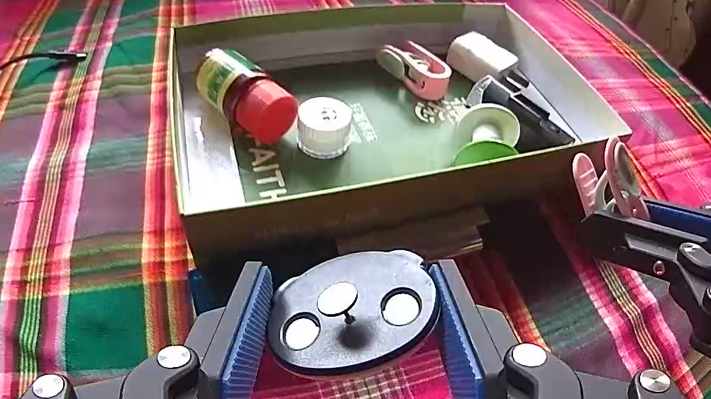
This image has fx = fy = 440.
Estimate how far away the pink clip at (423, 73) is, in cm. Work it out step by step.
Physical size ≈ 4.7 cm
Endpoints: (389, 44), (446, 92)
Size in pixels = √((446 − 389)² + (92 − 44)²) = 75 px
Distance = focal length × physical size ÷ size in pixels = 440 × 4.7 ÷ 75 = 27.6 cm
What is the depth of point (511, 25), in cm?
30.2
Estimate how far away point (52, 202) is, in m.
0.188
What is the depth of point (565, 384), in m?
0.066
